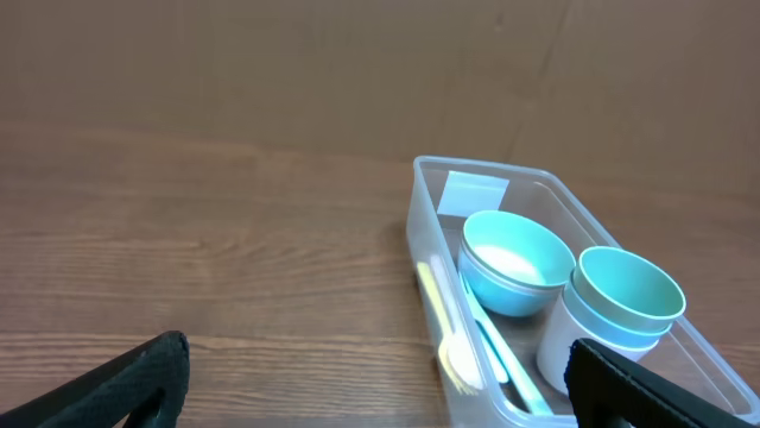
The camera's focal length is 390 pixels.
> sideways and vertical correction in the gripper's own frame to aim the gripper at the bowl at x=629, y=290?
right by 0.209 meters, down by 0.126 meters
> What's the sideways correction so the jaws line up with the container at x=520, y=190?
right by 0.176 meters
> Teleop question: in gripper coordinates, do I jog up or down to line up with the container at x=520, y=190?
down
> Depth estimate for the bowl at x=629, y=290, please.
0.322 meters
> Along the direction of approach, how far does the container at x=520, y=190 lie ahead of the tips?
0.383 meters
